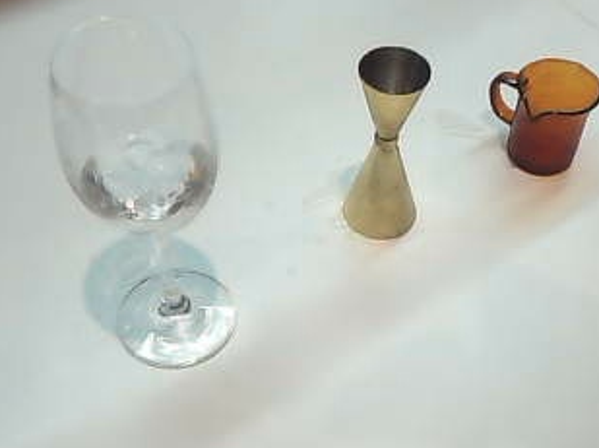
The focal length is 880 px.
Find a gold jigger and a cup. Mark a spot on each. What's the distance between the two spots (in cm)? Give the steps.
Gold jigger: at (378, 208), depth ≈ 59.0 cm
Cup: at (559, 92), depth ≈ 61.7 cm
Gap in the image plane ≈ 15.2 cm
Depth gap = 61.7 − 59.0 = 2.7 cm
Straight-line distance = √(gap in the image plane² + depth gap²) = √(15.2² + 2.7²) = 15.4 cm
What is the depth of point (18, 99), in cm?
67.1
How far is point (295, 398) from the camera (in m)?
0.53
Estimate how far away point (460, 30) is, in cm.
74.0
